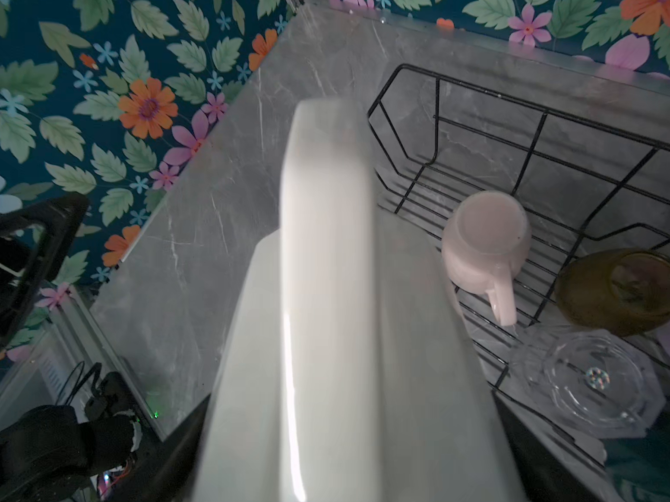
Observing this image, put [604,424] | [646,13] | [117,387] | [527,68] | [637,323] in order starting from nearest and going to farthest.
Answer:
[604,424] < [637,323] < [646,13] < [527,68] < [117,387]

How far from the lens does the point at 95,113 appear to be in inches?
19.50

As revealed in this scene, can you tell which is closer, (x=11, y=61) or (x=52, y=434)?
(x=52, y=434)

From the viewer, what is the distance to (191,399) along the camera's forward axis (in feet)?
0.300

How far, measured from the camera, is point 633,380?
0.189m

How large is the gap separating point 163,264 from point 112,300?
0.400ft

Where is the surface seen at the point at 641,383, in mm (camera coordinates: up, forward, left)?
(-83, 186, -204)

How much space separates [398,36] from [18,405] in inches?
35.63

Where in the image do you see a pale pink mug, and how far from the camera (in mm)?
(484, 241), 230 mm

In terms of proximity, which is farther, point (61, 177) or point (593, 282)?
point (61, 177)

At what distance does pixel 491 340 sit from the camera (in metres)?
0.323

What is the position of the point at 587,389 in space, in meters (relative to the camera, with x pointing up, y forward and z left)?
(-0.091, 0.198, -0.177)

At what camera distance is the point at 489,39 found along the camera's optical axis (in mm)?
432

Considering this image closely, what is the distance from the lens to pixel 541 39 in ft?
1.287

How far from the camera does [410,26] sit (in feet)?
1.598

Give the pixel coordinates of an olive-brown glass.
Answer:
(622,290)

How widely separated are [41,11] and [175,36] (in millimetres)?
174

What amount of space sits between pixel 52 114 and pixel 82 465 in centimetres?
46.4

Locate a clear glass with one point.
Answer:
(586, 380)

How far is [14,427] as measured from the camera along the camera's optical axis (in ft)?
1.135
